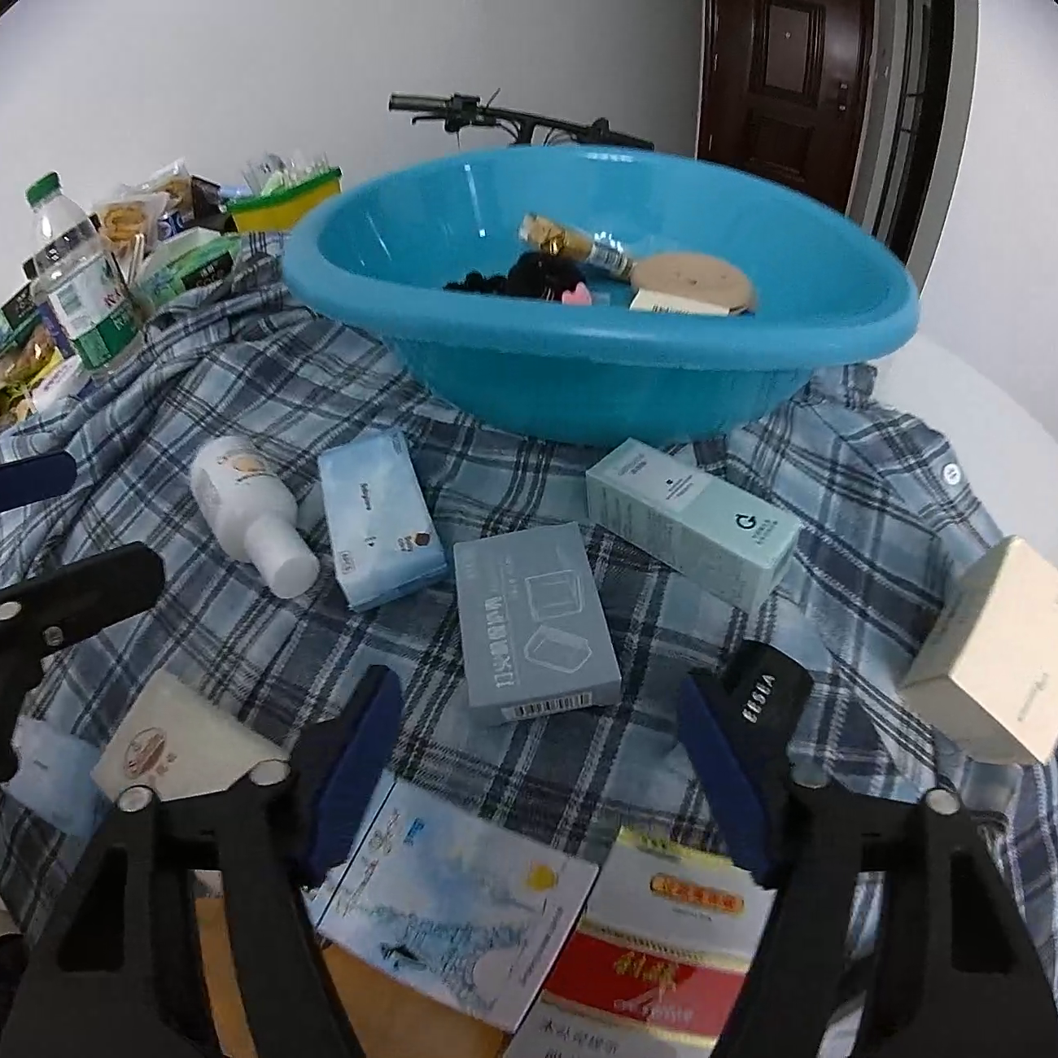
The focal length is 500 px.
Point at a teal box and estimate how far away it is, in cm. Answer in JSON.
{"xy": [691, 530], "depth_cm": 16.2}
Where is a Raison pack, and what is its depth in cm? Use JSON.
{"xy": [455, 896], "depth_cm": 10.7}
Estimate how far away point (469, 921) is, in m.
0.103
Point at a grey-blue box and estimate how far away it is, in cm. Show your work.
Location: (532, 623)
Endpoints: (460, 635), (602, 611)
Size in pixels = √((602 - 460)² + (635 - 611)²) = 144 px
Real size ≈ 4.6 cm
Depth = focal length · real size / size in pixels = 500 · 4.6 / 144 = 16.0 cm
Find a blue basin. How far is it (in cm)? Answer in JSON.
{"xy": [601, 326], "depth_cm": 12.6}
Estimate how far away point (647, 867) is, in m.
0.110
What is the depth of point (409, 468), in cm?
20.3
